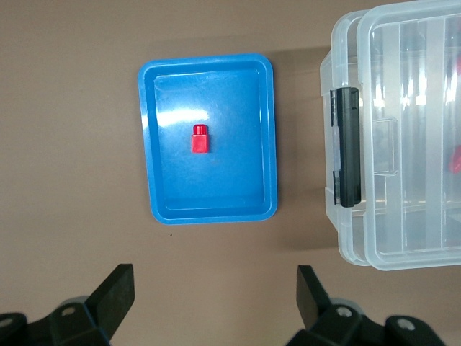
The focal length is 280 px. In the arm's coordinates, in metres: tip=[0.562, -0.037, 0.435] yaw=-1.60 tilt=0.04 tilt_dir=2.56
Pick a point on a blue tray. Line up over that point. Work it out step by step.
Blue tray: pixel (226, 184)
Going straight down, the gripper lands at: (232, 180)
Offset right in the image ≈ -0.013 m
Offset up in the image ≈ -0.009 m
Image right, in the arm's axes = (cos(yaw), sin(yaw)) = (cos(-1.60), sin(-1.60)) = (-0.029, -1.000)
Image up, in the arm's axes = (-sin(yaw), cos(yaw)) = (1.000, -0.029)
Move = offset right × image right + offset up × image up = -0.013 × (-0.029, -1.000) + (-0.009) × (1.000, -0.029) = (-0.009, 0.013) m
Goal = tip + move = (0.562, -0.037) + (-0.009, 0.013) = (0.553, -0.024) m
Length of the move = √((-0.009)² + 0.013²) = 0.016 m
Lined up to begin with (within 0.02 m)? 0.016 < 0.02, so yes
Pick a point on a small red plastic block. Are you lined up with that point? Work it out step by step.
Small red plastic block: pixel (200, 130)
Going straight down, the gripper lands at: (232, 180)
Offset right in the image ≈ -0.061 m
Offset up in the image ≈ 0.105 m
Image right, in the arm's axes = (cos(yaw), sin(yaw)) = (cos(-1.60), sin(-1.60)) = (-0.029, -1.000)
Image up, in the arm's axes = (-sin(yaw), cos(yaw)) = (1.000, -0.029)
Move = offset right × image right + offset up × image up = -0.061 × (-0.029, -1.000) + 0.105 × (1.000, -0.029) = (0.107, 0.058) m
Goal = tip + move = (0.562, -0.037) + (0.107, 0.058) = (0.669, 0.021) m
Length of the move = √(0.107² + 0.058²) = 0.122 m
Lined up (within 0.02 m)? 0.122 ≥ 0.02, so no
